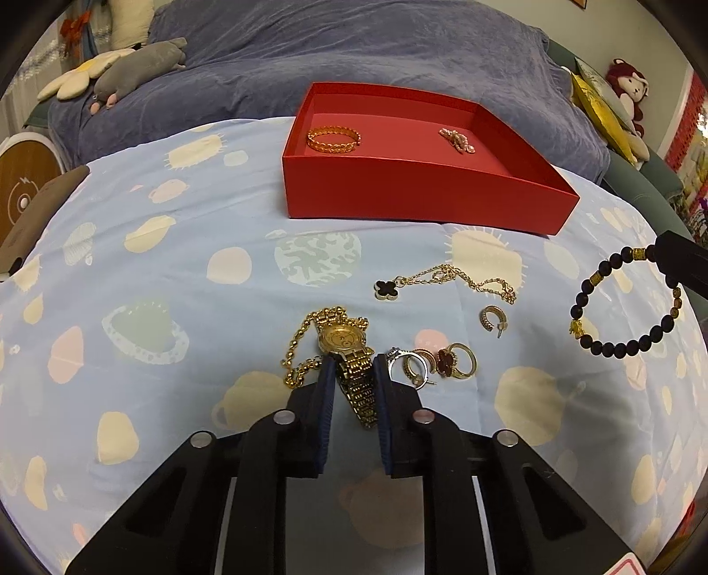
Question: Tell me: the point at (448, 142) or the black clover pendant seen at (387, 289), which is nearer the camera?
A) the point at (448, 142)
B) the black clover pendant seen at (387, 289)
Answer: B

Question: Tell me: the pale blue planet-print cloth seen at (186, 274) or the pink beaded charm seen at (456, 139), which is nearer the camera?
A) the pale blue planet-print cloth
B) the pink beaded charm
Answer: A

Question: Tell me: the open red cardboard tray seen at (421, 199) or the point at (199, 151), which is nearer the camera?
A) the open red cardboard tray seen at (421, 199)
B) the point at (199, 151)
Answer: A

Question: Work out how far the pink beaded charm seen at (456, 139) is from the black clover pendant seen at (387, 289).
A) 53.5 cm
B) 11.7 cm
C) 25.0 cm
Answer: C

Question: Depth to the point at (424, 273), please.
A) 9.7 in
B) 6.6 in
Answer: B

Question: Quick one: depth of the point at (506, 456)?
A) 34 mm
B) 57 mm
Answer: B

